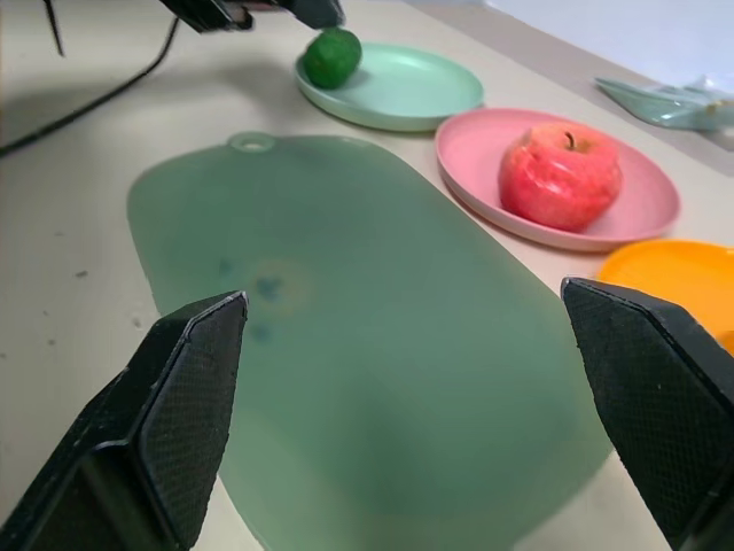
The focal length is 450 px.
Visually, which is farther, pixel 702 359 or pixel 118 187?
pixel 118 187

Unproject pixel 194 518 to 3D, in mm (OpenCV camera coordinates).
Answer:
(-26, 39, 70)

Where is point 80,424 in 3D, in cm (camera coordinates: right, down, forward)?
(-3.7, 2.0, 5.9)

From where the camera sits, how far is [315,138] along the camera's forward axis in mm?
407

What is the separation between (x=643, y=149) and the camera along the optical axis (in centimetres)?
47.0

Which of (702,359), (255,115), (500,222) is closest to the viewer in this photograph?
(702,359)

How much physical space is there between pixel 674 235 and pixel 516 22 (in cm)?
59.8

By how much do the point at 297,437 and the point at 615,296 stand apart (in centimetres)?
15.7

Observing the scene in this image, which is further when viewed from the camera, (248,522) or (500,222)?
(500,222)

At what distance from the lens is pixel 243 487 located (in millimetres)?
184

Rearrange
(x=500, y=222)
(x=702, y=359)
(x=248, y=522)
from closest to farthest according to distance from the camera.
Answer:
(x=702, y=359) < (x=248, y=522) < (x=500, y=222)

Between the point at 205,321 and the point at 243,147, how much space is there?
0.330 meters

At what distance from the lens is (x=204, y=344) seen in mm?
76

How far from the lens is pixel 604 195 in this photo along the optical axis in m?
0.303

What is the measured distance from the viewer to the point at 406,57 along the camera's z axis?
0.554 m

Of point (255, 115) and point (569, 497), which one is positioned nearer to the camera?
point (569, 497)

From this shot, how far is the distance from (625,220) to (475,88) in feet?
0.752

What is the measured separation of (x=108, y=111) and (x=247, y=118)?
0.119 meters

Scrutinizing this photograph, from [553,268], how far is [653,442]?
25.1cm

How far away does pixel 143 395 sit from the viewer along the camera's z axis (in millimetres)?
61

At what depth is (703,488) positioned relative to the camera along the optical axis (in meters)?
0.061

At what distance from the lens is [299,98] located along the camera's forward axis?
1.523 ft

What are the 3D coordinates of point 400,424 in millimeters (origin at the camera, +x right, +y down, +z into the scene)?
(19, 71, 213)
